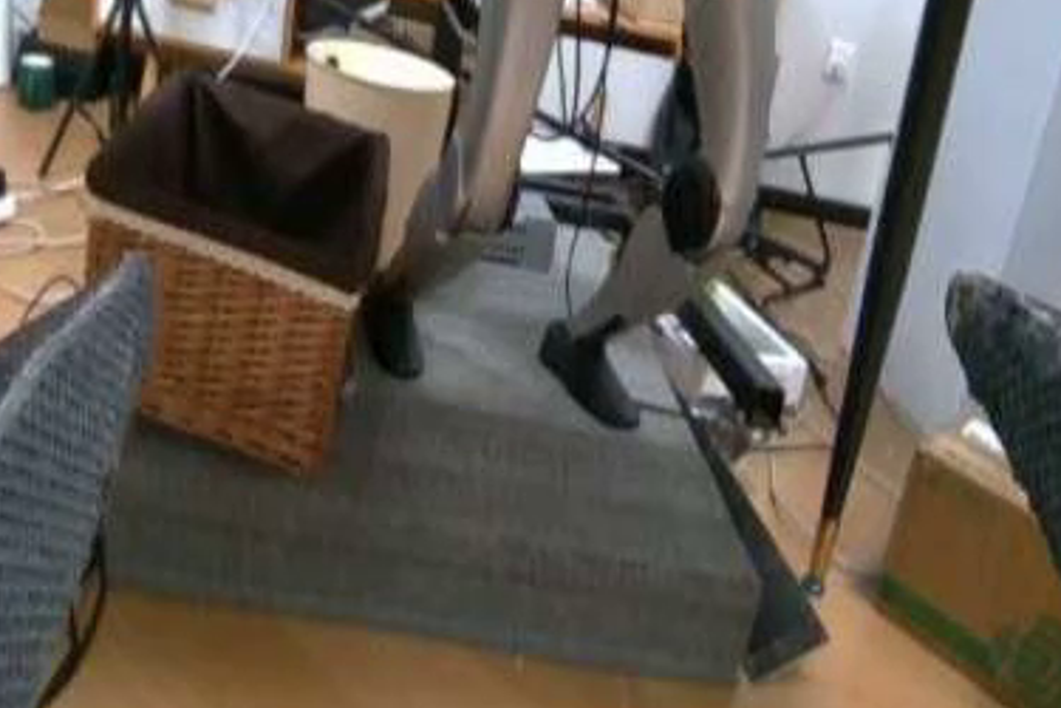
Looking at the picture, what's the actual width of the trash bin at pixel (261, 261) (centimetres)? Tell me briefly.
29.4 cm
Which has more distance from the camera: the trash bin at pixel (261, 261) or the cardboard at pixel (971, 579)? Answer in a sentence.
I'd go with the cardboard.
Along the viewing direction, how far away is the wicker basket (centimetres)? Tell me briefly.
Roughly 103.5 cm from the viewpoint.
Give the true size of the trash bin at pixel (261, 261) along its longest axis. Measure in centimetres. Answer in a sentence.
I'd put the trash bin at pixel (261, 261) at 44.1 cm.
